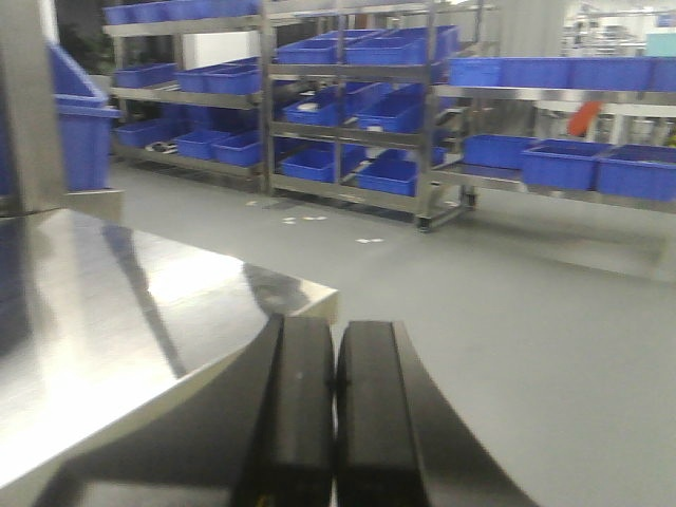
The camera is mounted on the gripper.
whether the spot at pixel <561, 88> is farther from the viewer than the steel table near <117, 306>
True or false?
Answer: true
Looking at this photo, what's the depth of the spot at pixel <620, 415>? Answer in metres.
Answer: 1.511 m
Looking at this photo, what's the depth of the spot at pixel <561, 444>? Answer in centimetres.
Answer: 139.6 cm
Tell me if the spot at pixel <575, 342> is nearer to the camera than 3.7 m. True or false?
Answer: true
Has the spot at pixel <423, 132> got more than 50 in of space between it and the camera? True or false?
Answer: true
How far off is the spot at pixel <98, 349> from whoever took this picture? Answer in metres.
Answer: 0.437 m
